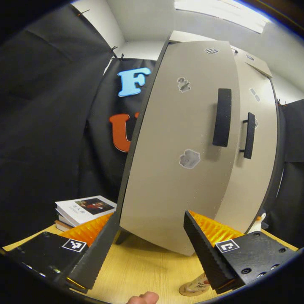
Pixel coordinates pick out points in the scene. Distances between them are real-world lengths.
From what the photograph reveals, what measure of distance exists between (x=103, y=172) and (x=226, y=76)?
0.978m

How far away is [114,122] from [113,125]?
0.75 inches

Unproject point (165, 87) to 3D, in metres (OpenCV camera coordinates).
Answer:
(0.037, -0.211, 0.353)

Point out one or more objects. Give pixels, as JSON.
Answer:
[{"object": "wooden table", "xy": [145, 271]}]

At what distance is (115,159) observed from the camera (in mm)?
950

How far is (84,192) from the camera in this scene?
3.137ft

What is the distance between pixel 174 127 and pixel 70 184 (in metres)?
0.850

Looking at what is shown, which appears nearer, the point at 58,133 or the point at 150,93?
the point at 150,93

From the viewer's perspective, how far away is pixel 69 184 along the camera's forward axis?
2.614 ft

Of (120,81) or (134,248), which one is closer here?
(134,248)

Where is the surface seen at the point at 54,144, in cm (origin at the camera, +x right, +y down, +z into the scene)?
(-57.5, -5.5, 65.3)

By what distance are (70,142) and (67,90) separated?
39.0 cm

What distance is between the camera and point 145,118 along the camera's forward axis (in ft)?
1.242

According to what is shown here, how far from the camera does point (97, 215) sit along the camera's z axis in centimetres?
47.4

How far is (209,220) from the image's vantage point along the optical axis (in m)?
0.116

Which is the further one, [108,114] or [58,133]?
[108,114]

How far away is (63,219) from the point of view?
394 millimetres

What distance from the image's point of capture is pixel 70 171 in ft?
2.637
